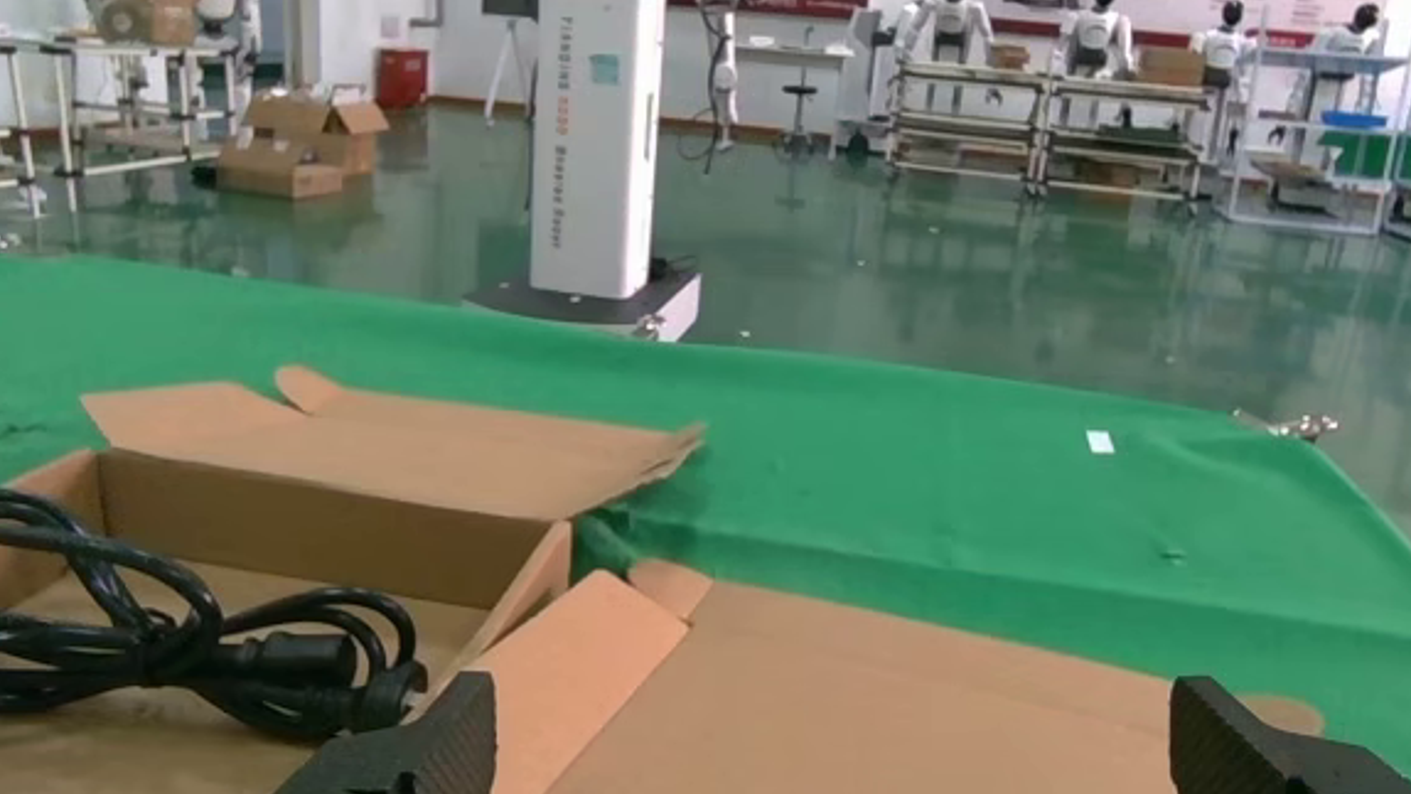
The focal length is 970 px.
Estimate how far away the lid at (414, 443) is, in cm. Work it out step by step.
True span: about 31.7 cm
Edge pixels: (97, 394), (656, 481)
Apparent span = sqrt((656 - 97)^2 + (481 - 394)^2) = 566 px
Depth = focal length * true span / apparent span = 970 * 31.7 / 566 = 54.3 cm
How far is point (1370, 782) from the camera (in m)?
0.118
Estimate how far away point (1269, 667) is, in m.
0.463
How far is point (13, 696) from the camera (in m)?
0.363
